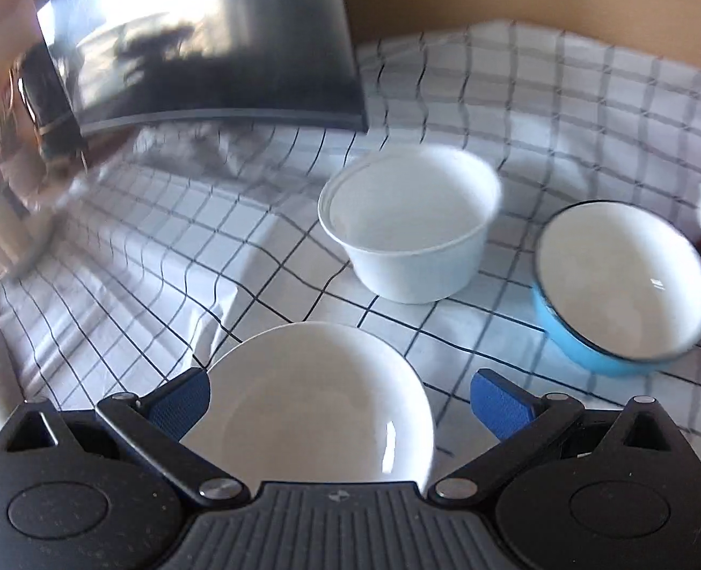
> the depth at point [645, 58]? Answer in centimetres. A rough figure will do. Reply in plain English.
Point [645, 58] lies at roughly 24 cm from the camera.
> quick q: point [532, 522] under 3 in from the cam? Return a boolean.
True
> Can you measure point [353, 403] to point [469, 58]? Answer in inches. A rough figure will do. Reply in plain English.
The distance of point [353, 403] from point [469, 58] is about 14 in.
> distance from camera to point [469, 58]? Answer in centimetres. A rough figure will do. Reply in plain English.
Point [469, 58] is at a depth of 35 cm.
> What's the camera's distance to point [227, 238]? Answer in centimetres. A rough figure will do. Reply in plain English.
In this image, the depth of point [227, 238] is roughly 39 cm.
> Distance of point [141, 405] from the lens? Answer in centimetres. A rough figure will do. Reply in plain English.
In this image, the depth of point [141, 405] is roughly 9 cm.
